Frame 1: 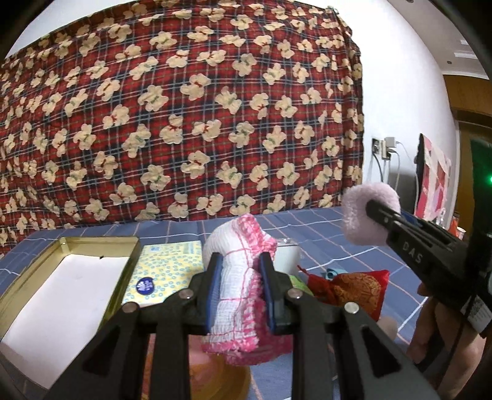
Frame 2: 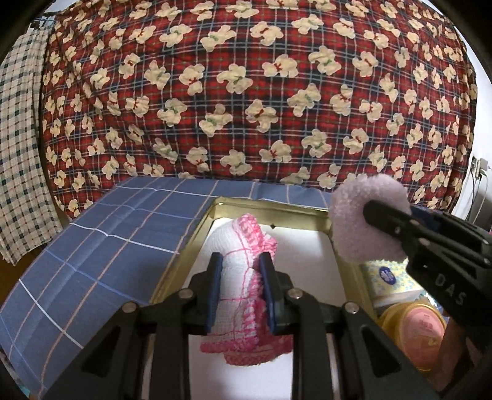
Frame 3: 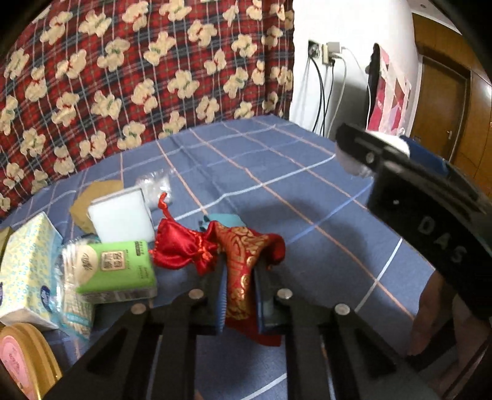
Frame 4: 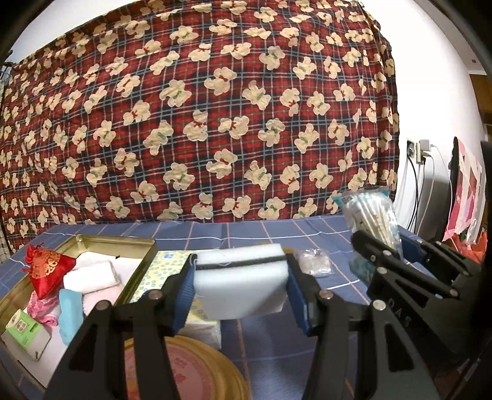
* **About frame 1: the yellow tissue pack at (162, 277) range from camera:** 0.189 m
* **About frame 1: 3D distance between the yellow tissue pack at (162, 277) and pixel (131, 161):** 0.350 m
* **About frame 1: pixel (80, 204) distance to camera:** 0.389 m
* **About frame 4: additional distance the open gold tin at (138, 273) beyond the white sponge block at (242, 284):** 0.097 m
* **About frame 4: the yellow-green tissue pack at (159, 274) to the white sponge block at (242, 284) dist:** 0.137 m
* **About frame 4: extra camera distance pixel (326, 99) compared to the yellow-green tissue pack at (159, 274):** 0.237 m
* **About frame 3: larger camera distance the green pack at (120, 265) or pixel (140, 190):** pixel (140, 190)
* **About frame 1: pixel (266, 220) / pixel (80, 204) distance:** 0.547 m
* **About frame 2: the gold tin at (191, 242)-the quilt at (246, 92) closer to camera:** the gold tin
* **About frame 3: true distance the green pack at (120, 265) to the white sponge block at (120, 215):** 0.049 m
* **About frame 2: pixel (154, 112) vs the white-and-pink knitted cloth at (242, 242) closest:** the white-and-pink knitted cloth at (242, 242)
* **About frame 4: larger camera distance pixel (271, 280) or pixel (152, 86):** pixel (152, 86)
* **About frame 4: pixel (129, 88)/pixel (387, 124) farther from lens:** pixel (387, 124)
